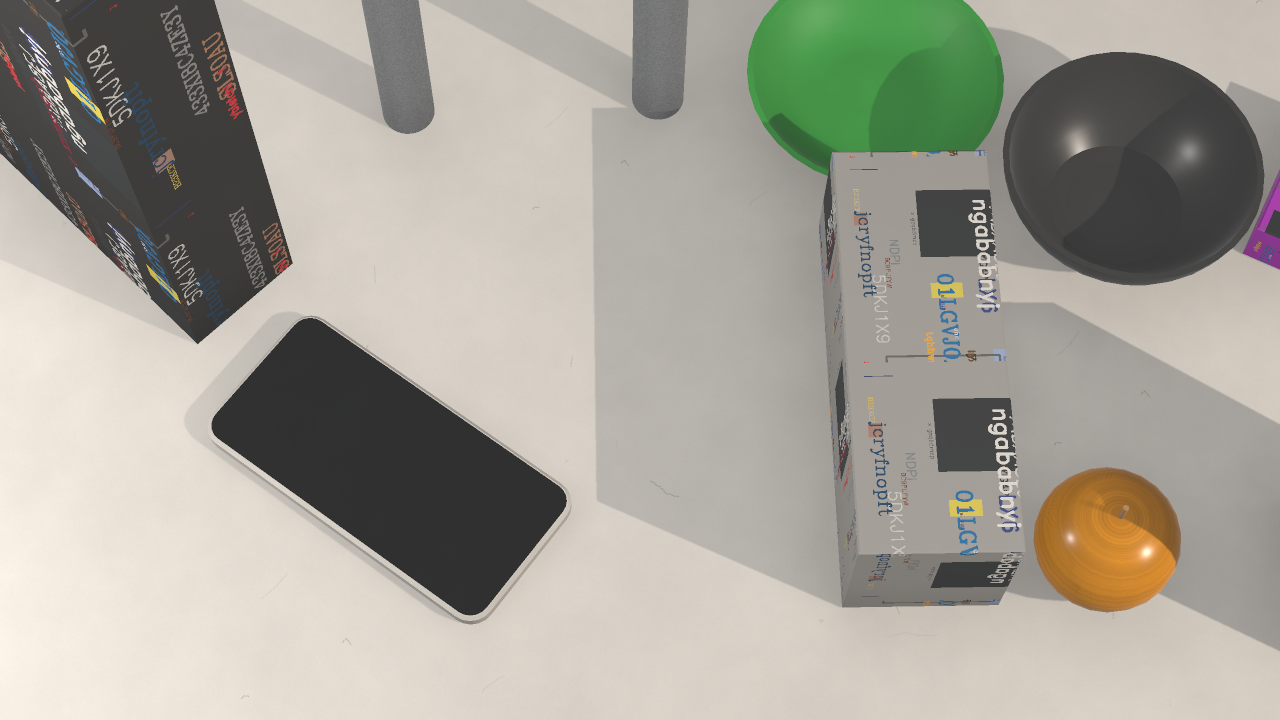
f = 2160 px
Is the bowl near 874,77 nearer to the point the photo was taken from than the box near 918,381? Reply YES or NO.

NO

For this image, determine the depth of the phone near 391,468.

From the viewpoint of this photo, the phone near 391,468 is 0.968 m away.

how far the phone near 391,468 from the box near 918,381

The segment joining the phone near 391,468 and the box near 918,381 has a length of 0.238 m.

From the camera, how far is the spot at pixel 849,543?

The spot at pixel 849,543 has a depth from the camera of 0.918 m.

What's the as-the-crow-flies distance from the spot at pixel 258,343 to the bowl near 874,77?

The distance separating the spot at pixel 258,343 and the bowl near 874,77 is roughly 0.325 m.

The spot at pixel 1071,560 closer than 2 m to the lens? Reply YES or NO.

YES

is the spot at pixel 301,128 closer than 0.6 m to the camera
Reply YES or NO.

NO

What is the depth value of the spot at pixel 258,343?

From where the picture was taken, the spot at pixel 258,343 is about 1.002 m away.

